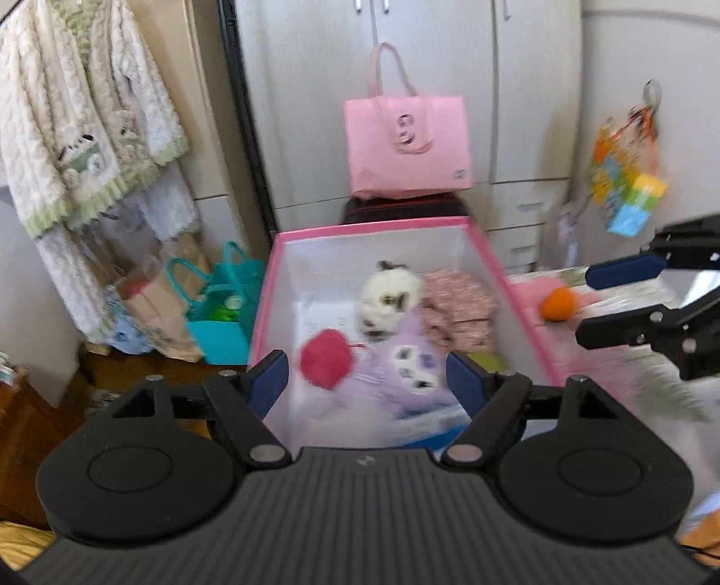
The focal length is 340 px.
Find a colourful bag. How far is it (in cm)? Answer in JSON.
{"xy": [408, 147], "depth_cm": 80.9}
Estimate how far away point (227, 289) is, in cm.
93.4
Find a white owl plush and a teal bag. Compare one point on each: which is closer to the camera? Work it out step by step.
White owl plush: at (393, 289), depth: about 33.2 cm
Teal bag: at (233, 285), depth: about 91.7 cm
Compare the depths: 33.2 < 91.7
Closer: white owl plush
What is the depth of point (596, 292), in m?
0.395
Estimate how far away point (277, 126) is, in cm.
84.4
